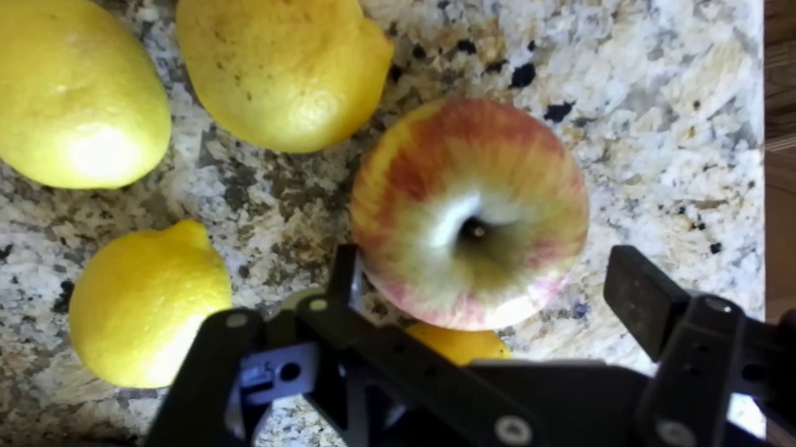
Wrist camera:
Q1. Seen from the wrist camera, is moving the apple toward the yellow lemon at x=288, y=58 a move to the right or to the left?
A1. left

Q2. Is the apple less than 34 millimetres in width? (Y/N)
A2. N

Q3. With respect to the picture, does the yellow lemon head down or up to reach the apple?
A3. down

